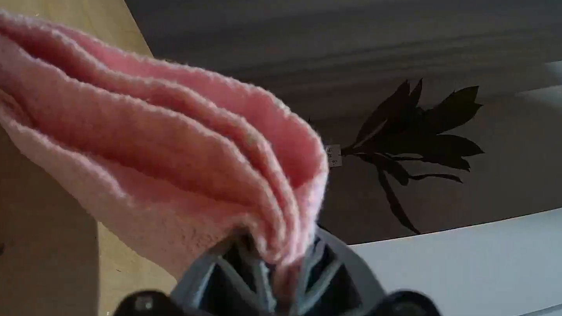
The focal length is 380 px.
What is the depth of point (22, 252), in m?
0.20
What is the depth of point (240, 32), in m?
1.11
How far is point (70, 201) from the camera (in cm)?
25.7
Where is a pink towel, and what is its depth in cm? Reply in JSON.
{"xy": [179, 155], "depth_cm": 12.1}
